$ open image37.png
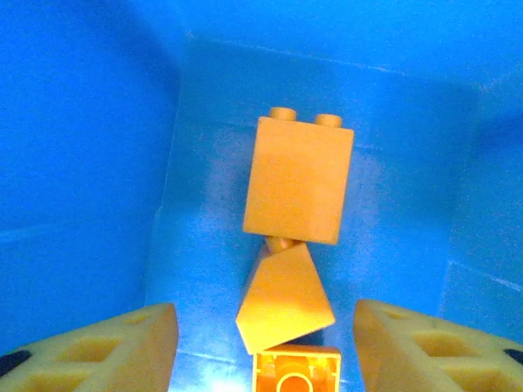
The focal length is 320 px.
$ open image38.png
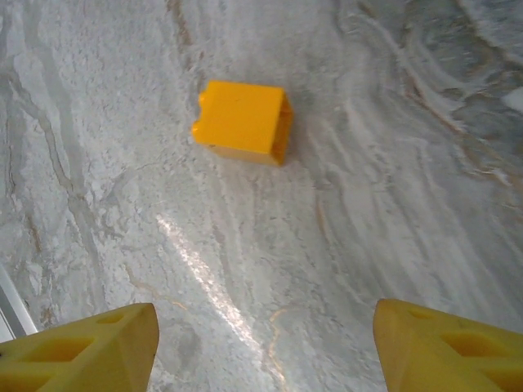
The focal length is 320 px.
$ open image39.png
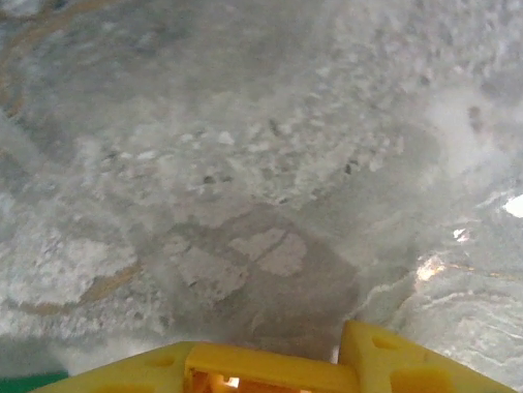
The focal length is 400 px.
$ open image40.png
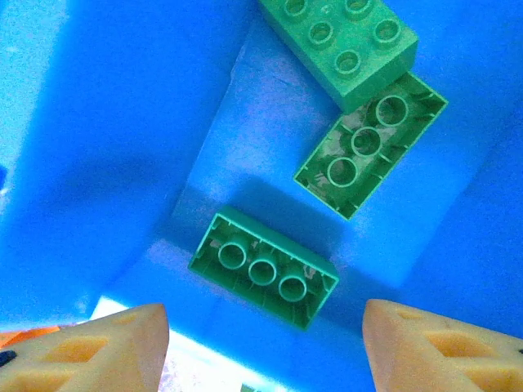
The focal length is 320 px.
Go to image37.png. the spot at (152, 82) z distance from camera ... 112 millimetres.
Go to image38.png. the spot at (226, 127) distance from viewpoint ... 150 millimetres.
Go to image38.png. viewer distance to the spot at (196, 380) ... 173 millimetres.
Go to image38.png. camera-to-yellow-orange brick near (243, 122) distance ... 148 millimetres.
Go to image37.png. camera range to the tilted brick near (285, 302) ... 104 millimetres.
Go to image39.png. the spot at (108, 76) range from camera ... 86 millimetres.
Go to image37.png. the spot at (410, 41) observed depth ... 108 millimetres.
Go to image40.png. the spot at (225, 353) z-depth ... 124 millimetres.
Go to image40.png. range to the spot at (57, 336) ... 71 millimetres.
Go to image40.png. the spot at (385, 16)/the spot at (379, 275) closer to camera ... The spot at (385, 16).
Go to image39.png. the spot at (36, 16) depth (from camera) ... 84 millimetres.
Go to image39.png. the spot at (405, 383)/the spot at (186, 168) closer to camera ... The spot at (405, 383).
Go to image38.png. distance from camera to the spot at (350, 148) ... 166 millimetres.
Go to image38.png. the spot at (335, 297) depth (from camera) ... 161 millimetres.
